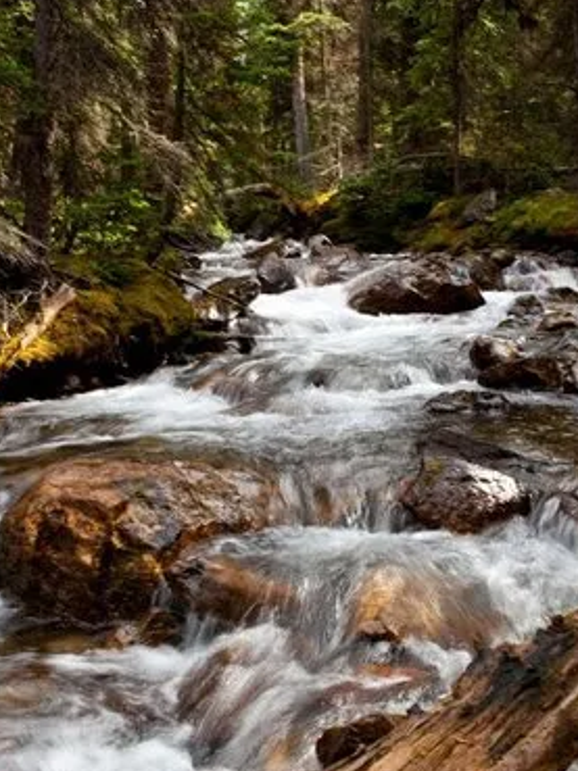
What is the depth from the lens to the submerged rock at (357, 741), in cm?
354.5
